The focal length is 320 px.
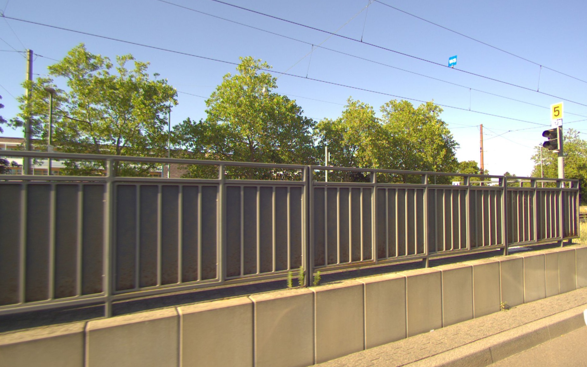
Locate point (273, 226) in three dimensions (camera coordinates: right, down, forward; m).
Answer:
(-0.16, 0.33, 2.53)

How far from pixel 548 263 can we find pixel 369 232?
3.05m

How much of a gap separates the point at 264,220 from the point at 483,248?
3.15 m

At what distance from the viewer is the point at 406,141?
43.3 metres

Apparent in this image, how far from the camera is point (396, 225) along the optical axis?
311 cm

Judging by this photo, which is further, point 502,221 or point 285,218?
point 502,221

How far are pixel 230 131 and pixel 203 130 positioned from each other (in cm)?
236

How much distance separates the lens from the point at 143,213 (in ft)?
6.64

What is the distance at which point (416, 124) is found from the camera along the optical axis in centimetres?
3821

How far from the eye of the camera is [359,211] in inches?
113

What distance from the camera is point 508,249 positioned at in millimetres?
3980

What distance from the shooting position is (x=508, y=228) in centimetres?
402

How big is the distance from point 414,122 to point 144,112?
3000 cm

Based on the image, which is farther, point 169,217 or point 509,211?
point 509,211

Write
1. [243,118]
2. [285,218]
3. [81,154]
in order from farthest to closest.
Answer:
[243,118] > [285,218] > [81,154]

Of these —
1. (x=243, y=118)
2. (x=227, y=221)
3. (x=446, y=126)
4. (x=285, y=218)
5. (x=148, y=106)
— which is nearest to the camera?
(x=227, y=221)

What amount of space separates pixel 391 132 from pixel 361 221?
40.3m

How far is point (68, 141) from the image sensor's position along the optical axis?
25.1m

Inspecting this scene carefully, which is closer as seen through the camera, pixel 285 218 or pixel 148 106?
pixel 285 218

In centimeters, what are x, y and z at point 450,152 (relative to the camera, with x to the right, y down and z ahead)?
(1991, -378, 3983)

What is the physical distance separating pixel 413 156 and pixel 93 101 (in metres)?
31.7

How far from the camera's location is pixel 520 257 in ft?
12.6

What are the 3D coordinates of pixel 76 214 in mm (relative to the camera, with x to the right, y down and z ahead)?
(-1291, 178, 1877)
